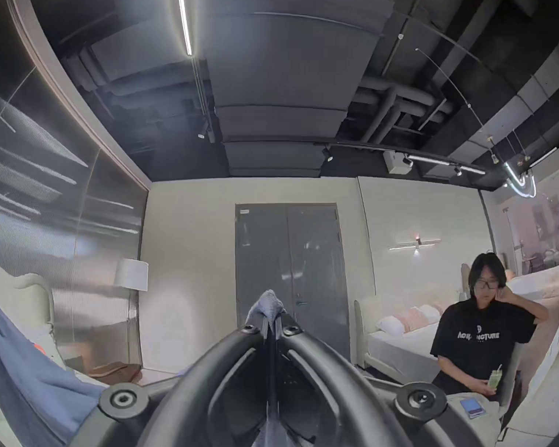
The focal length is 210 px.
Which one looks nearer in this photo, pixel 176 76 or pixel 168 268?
pixel 176 76

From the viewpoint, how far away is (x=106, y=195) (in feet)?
5.984

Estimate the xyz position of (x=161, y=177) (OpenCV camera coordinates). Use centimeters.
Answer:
(-189.5, -73.7, 294.9)

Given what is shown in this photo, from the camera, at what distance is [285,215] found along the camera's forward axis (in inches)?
114.64

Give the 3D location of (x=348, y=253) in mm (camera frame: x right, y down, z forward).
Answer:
(971, 413, 2806)

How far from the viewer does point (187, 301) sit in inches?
93.86

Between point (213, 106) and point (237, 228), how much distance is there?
5.180 feet

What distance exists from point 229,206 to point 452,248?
388.0cm

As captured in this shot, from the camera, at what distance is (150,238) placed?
2607 millimetres

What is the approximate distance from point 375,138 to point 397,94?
0.978 m

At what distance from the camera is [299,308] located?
253.6 cm

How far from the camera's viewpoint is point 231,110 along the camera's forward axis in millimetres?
1821

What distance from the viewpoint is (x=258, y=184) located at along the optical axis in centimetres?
302.7

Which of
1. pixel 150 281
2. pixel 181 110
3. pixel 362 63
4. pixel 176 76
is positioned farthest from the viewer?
pixel 181 110

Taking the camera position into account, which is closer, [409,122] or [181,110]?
[181,110]

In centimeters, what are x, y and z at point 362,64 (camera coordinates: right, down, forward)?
(69.4, -132.6, 131.8)

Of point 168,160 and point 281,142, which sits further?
point 168,160

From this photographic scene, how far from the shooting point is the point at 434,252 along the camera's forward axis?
287.0 centimetres

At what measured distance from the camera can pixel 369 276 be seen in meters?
2.712

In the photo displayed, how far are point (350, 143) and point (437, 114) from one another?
2.114 metres

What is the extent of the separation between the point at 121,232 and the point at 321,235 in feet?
8.714

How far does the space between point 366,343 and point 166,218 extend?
3.198 m

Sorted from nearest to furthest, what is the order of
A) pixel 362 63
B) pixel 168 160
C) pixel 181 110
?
pixel 362 63 < pixel 181 110 < pixel 168 160
